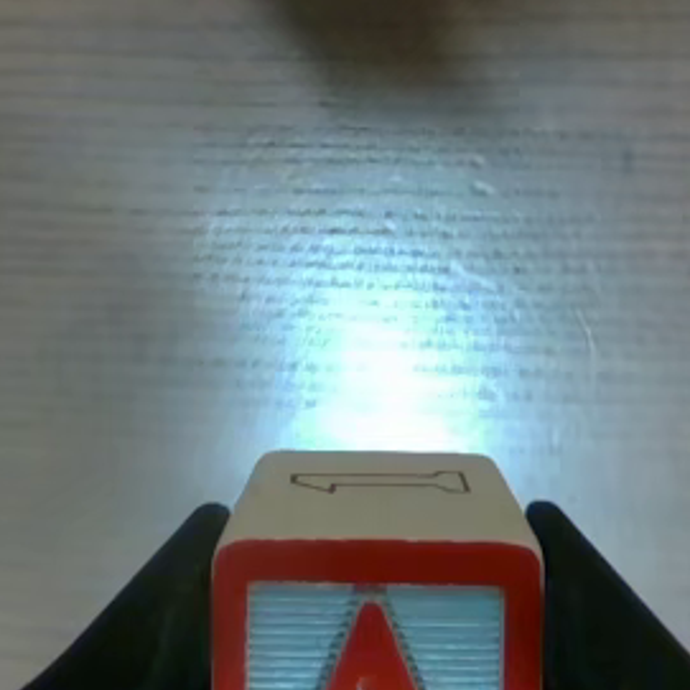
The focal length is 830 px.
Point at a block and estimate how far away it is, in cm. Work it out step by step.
Pixel: (375, 579)
Opposite edges: (212, 584), (541, 584)
Apparent size = 541 - 212 = 329 px
Physical size ~ 2.9 cm
Depth = focal length * physical size / apparent size = 830 * 2.9 / 329 = 7.3 cm
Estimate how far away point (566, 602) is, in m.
0.072
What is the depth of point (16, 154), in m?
0.151
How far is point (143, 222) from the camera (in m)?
0.157
